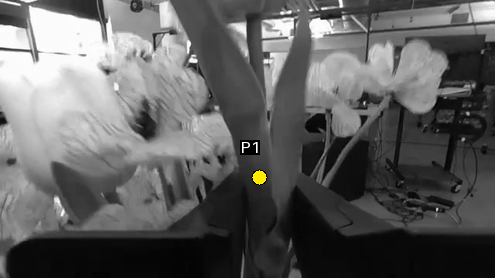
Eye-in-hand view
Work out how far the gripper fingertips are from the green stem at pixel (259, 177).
Approximately 1.2 inches
